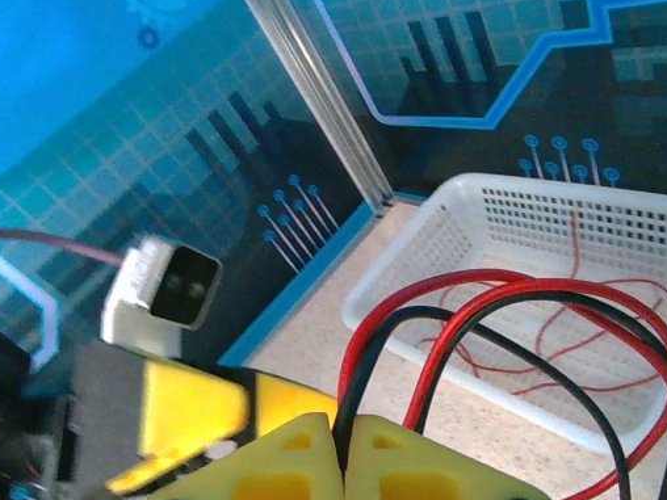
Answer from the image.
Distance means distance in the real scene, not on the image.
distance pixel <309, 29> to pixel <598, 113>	17 in
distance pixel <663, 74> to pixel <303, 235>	22 in
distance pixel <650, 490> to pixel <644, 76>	14 in
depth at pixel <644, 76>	19 in
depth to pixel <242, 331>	33 in
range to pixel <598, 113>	21 in
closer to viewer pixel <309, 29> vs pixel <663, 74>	pixel <663, 74>
